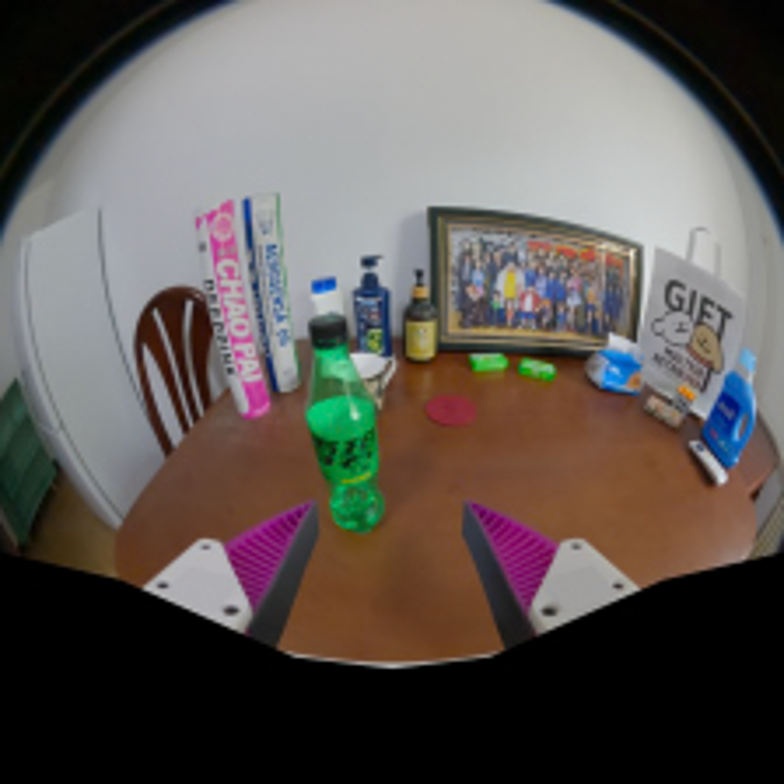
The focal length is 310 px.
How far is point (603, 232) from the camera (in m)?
0.558
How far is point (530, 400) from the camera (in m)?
0.556
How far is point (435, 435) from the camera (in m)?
0.487
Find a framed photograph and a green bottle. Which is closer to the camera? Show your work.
Framed photograph: at (498, 281), depth: about 67.0 cm
Green bottle: at (341, 414), depth: about 24.9 cm
Compare the depths: 24.9 < 67.0
Closer: green bottle
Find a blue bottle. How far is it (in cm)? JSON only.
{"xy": [372, 299], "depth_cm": 60.8}
